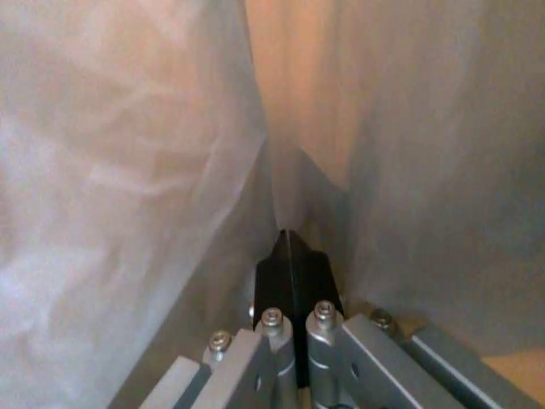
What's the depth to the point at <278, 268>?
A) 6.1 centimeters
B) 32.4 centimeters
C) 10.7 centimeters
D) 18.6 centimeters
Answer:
C)
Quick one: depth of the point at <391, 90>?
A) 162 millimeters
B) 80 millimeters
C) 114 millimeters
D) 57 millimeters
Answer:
C)
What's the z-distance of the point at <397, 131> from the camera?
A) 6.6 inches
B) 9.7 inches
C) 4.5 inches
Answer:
C)
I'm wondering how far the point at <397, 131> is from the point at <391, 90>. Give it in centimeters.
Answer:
1.3 centimeters
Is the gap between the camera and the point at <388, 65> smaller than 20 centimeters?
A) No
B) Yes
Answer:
B)
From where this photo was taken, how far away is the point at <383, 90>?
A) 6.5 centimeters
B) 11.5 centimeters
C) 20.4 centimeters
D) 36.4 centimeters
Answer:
B)
